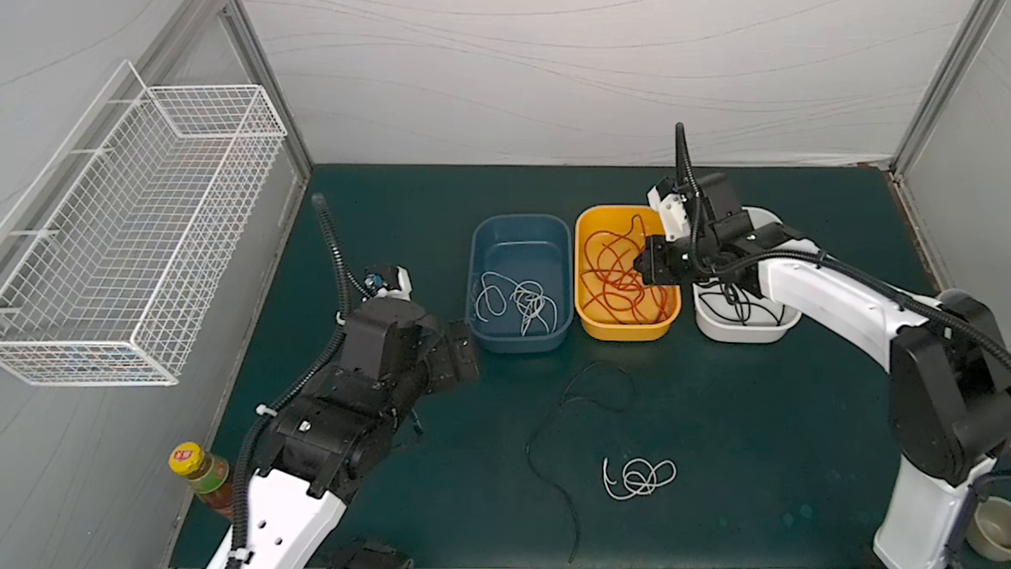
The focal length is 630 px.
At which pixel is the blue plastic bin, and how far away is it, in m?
(520, 274), 1.062 m
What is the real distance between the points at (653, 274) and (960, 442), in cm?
39.7
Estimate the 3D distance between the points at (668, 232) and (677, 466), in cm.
32.1
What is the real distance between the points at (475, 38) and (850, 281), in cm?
72.2
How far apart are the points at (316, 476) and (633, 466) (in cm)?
49.6
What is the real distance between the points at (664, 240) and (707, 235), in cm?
10.5
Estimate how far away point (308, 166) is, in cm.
123.3
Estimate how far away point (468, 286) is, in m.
0.982
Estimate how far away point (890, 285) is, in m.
0.577
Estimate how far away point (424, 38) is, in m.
1.039
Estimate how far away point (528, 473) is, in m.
0.868
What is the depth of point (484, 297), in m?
1.022
